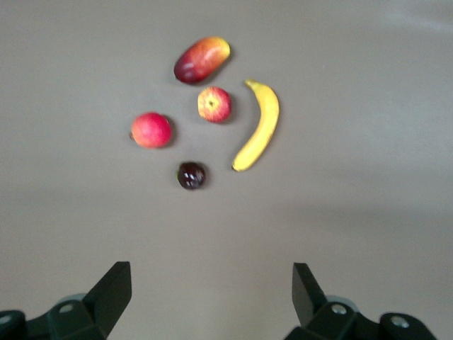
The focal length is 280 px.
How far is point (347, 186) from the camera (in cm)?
58.0
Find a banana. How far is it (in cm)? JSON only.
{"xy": [253, 148], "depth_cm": 55.7}
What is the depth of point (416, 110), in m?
0.55
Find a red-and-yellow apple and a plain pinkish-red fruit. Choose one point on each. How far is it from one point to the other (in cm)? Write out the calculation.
Red-and-yellow apple: at (214, 100), depth ≈ 52.9 cm
Plain pinkish-red fruit: at (150, 129), depth ≈ 54.5 cm
Difference across the image ≈ 13.9 cm
Depth difference = 54.5 - 52.9 = 1.6 cm
Total distance = √(difference across the image² + depth difference²) = √(13.9² + 1.6²) = 14.0 cm
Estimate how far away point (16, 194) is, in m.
0.67
